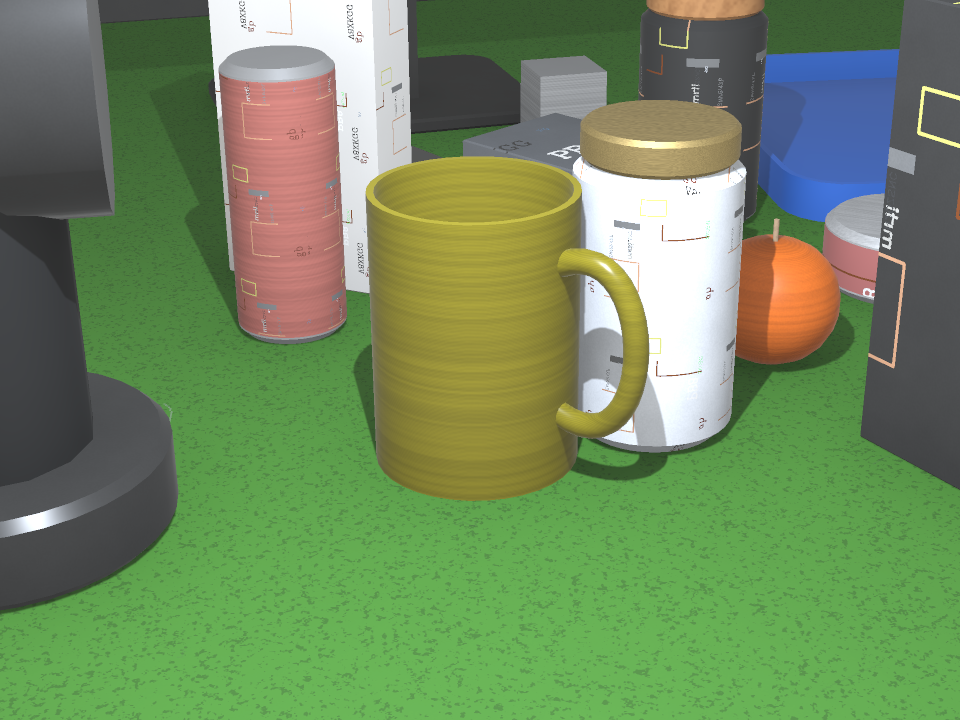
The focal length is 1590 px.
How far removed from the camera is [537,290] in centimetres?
59.4

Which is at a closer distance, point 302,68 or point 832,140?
point 302,68

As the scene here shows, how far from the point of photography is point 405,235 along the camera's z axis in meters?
0.586

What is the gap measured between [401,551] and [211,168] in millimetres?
489

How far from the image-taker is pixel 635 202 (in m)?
0.609

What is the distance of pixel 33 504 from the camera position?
553 millimetres

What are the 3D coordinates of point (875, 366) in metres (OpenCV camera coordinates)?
(0.162, 0.003, 0.651)

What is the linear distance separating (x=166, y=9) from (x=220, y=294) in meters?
0.339

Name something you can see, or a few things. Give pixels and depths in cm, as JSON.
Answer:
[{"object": "jar", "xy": [674, 258], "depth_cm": 61.6}, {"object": "mug", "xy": [486, 326], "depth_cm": 59.2}]

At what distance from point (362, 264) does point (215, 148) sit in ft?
0.928

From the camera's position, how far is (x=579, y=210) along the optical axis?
0.605 meters

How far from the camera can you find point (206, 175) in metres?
1.002

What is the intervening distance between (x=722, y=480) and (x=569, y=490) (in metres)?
0.062

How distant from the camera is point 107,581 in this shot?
57.2cm

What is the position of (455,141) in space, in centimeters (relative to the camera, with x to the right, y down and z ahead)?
(-1.6, -14.6, 106.3)

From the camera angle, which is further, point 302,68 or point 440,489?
point 302,68

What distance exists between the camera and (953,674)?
516 millimetres

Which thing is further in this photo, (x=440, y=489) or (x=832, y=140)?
(x=832, y=140)
